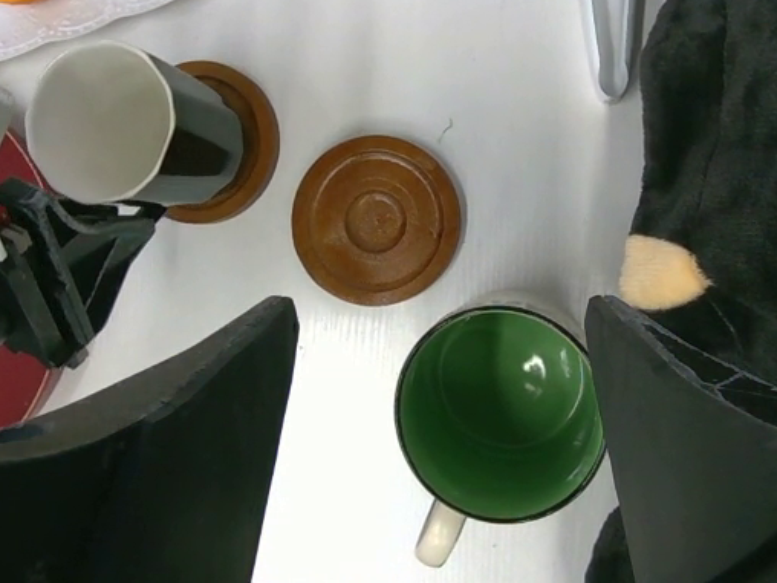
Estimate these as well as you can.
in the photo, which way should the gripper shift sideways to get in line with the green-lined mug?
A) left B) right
B) right
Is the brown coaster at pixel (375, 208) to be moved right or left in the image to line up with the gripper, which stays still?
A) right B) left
A) right
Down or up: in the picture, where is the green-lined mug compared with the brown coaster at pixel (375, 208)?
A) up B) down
B) down
